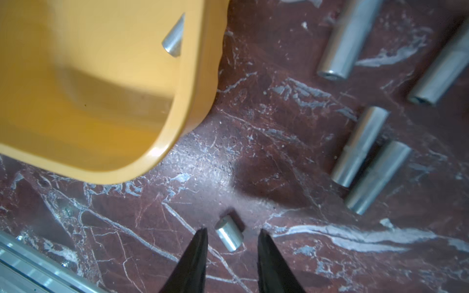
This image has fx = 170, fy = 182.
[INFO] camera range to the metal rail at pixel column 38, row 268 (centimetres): 21
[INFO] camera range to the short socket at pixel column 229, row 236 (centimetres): 13
